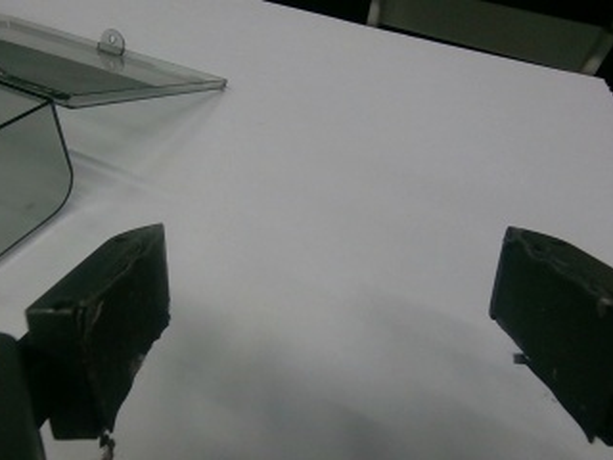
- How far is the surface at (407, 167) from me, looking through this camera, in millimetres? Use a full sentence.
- The surface at (407, 167) is at a depth of 225 mm.
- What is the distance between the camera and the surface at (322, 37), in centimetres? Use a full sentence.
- The surface at (322, 37) appears at a camera distance of 34.7 cm.
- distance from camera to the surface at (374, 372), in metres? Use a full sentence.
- The surface at (374, 372) is at a depth of 0.137 m.
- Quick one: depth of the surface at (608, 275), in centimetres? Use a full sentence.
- The depth of the surface at (608, 275) is 7.6 cm.
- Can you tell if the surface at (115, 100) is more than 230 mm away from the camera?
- nope
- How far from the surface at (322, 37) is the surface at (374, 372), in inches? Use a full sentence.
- The direct distance between the surface at (374, 372) and the surface at (322, 37) works out to 11.6 in.
